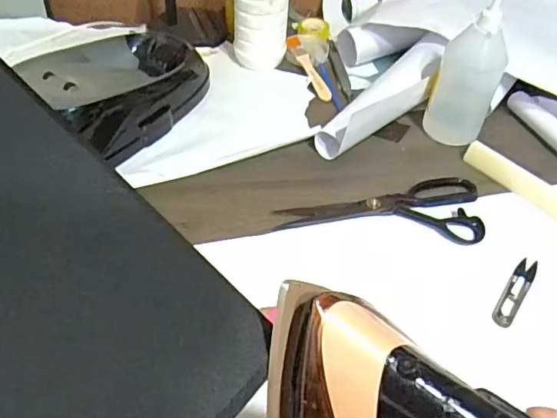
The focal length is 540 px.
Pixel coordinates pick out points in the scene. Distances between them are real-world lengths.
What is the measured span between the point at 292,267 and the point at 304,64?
1.220ft

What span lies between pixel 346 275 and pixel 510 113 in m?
0.39

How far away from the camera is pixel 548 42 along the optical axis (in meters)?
0.80

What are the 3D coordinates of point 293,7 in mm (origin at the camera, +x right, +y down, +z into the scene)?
(27, -350, 930)

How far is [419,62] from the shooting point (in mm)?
716

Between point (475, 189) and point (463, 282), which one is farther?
point (475, 189)

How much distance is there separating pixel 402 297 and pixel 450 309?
49mm

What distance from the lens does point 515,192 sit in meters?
0.65

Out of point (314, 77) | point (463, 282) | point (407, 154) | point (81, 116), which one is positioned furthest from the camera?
point (314, 77)

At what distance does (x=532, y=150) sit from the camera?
2.352 feet

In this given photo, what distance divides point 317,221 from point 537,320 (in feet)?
0.80

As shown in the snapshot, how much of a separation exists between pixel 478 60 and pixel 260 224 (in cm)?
32.7

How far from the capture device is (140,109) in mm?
693

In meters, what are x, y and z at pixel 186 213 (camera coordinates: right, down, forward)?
(-0.105, 0.006, 0.607)

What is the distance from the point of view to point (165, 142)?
2.190 feet

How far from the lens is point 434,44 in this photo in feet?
2.46

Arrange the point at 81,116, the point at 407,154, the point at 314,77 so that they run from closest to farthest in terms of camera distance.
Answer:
the point at 81,116 → the point at 407,154 → the point at 314,77

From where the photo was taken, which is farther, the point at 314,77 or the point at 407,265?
the point at 314,77

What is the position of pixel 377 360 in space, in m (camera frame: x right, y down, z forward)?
(0.035, 0.053, 0.187)

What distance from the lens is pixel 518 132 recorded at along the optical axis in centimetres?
73.8

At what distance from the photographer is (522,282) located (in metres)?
0.56

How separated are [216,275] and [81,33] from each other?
0.77 metres
